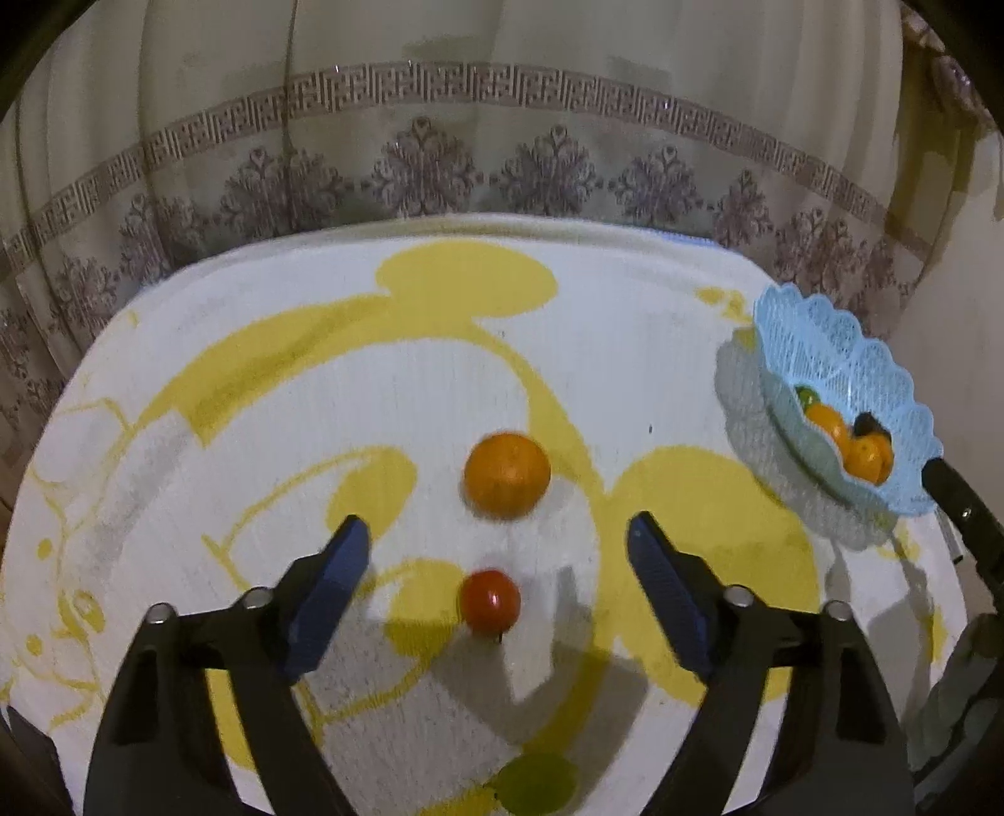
Input: Which would a lidar pulse from the camera bounce back from sooner: the small red tomato seen at 489,596 or the green tomato seen at 807,395?
Output: the small red tomato
Input: Suppose a half-photo thumbnail must include the part of the light blue lattice basket seen at 810,344. Which half, left or right, should it show?
Output: right
Input: If a sheet slid horizontally across the camera's lens and covered the green tomato seen at 807,395 before the orange seen at 507,471, which side did it come in from, left or right?
Output: right
Input: Suppose the orange seen at 507,471 stays put and the green tomato seen at 807,395 gets nudged toward it. Seen from the camera, does the green tomato seen at 807,395 slide right or left?
Output: left
Input: Suppose both were swapped for identical balls at the same spots. Which ball would appear larger, the green tomato seen at 807,395 or the small red tomato seen at 489,596?
Output: the small red tomato
Input: The light blue lattice basket seen at 810,344 never gets reached by a sideways scan starting at the image centre if the scan goes which way, right or left?
Output: left
